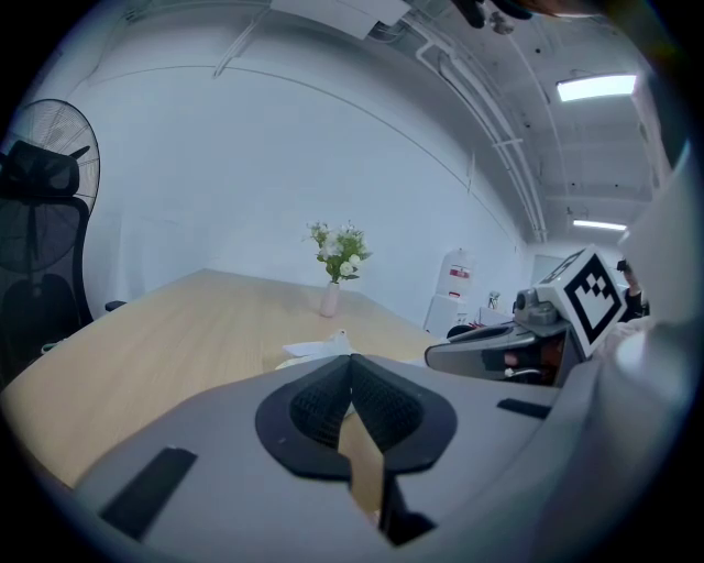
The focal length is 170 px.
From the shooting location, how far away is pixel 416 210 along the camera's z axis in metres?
1.276

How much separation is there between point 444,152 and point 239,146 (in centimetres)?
181.7

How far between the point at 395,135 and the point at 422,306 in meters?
1.532

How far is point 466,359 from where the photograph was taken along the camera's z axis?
0.117m

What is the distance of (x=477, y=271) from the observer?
192.0 centimetres

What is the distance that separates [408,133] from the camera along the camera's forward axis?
1121 millimetres

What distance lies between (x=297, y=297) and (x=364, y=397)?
26.37 inches

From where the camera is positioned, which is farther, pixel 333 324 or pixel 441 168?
pixel 441 168

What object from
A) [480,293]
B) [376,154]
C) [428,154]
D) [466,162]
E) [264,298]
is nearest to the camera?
[264,298]

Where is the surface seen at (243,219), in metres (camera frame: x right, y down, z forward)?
(-0.594, -0.325, 0.796)

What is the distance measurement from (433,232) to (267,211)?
1.358 meters

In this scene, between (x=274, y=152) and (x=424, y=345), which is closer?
(x=424, y=345)

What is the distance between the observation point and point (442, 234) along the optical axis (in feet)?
4.821

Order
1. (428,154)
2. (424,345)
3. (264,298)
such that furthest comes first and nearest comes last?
(428,154), (264,298), (424,345)

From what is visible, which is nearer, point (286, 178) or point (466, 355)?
point (466, 355)

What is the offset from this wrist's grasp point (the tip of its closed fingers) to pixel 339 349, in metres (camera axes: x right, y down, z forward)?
(-0.025, 0.051, 0.121)

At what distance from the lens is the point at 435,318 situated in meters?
1.481

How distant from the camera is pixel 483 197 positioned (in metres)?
1.759

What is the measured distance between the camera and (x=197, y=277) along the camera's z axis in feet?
1.859

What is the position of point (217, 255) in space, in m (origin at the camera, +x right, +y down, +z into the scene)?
(-0.741, -0.124, 0.768)

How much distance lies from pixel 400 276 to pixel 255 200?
115.4cm

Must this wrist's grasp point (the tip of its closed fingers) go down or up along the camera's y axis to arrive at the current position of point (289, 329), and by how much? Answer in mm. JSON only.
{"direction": "down", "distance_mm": 83}

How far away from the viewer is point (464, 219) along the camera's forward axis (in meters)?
1.605

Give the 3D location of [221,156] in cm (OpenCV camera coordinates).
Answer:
(-72.6, -68.2, 66.1)

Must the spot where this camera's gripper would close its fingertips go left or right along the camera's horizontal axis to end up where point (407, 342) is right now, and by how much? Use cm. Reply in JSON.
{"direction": "right", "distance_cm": 17.5}

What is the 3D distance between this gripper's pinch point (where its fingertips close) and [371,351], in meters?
0.329

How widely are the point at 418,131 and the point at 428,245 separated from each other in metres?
1.083
